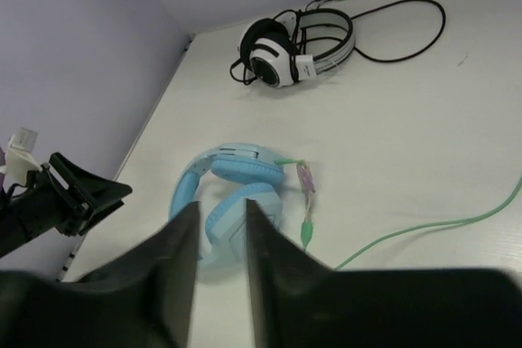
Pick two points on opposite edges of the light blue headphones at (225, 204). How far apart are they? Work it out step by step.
True size ≈ 17.0 cm
Edge pixels: (220, 267), (231, 144)
Size in pixels = sqrt((231 - 220)^2 + (267 - 144)^2) = 123 px
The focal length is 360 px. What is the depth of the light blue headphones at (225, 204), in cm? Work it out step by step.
Depth = focal length * true size / size in pixels = 360 * 17.0 / 123 = 49.8 cm
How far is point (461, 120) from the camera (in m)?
0.439
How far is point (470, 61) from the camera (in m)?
0.473
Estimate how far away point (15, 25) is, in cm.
70.6
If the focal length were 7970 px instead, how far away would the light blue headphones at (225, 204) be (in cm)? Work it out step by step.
Depth = focal length * true size / size in pixels = 7970 * 17.0 / 123 = 1101.5 cm
